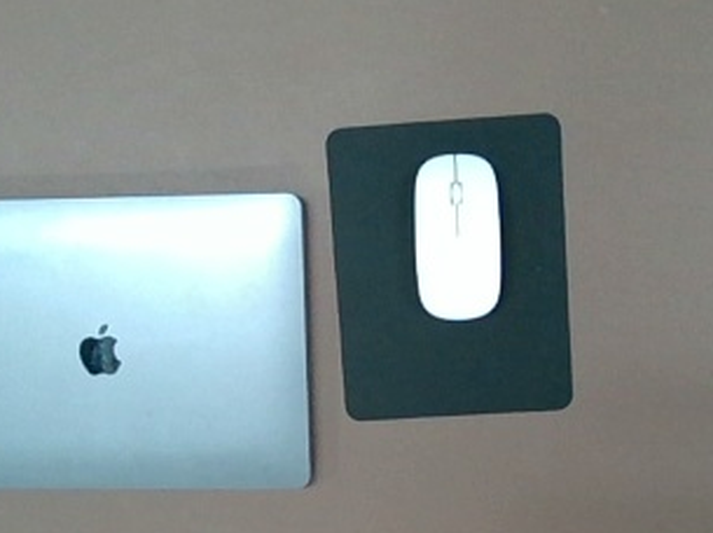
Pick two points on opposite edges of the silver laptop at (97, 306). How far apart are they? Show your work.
Physical span: about 21.0 cm
Edge pixels: (95, 200), (101, 488)
Span in pixels = sqrt((101 - 95)^2 + (488 - 200)^2) = 288 px
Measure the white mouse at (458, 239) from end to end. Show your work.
Physical span: about 11.4 cm
Edge pixels: (458, 155), (458, 321)
Span in pixels = 321 - 155 = 166 px
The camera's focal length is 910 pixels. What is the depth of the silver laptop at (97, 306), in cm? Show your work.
Distance = focal length * physical span / span in pixels = 910 * 21.0 / 288 = 66.4 cm
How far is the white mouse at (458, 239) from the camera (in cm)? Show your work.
Distance = focal length * physical span / span in pixels = 910 * 11.4 / 166 = 62.5 cm
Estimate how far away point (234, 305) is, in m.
0.646
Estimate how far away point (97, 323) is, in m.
0.653
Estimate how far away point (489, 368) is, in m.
0.654
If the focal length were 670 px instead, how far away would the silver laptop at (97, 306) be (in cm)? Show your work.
Distance = focal length * physical span / span in pixels = 670 * 21.0 / 288 = 48.9 cm
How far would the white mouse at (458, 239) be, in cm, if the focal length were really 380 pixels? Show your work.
Distance = focal length * physical span / span in pixels = 380 * 11.4 / 166 = 26.1 cm
